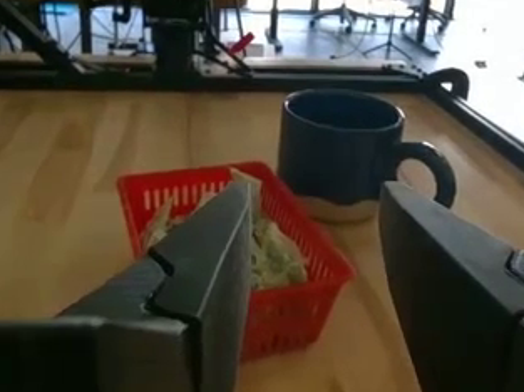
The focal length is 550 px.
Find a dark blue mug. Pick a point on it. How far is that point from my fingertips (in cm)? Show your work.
Where the fingertips would meet: pixel (329, 212), depth ≈ 10.9 cm
Dark blue mug: pixel (340, 148), depth ≈ 42.7 cm
Forward = object depth − fingertip depth = 42.7 − 10.9 = 31.8 cm
Right of the fingertips ≈ 3.9 cm
Down from the fingertips ≈ 0.4 cm
Distance = √(forward² + right² + down²) = √(31.8² + 3.9² + 0.4²) = 32.0 cm
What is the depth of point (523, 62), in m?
3.98
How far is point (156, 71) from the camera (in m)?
0.74
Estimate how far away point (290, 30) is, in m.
4.23
